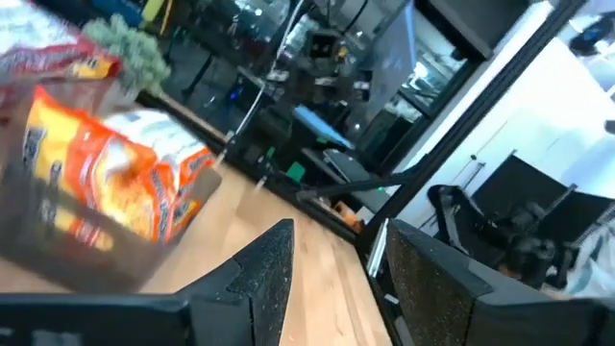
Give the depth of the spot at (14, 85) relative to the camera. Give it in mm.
294 millimeters

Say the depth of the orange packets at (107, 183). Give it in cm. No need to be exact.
22 centimeters

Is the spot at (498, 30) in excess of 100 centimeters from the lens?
yes

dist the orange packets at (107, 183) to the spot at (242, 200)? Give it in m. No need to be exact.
0.39 meters

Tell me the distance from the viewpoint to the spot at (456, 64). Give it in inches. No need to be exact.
144 inches

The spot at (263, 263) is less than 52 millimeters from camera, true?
no

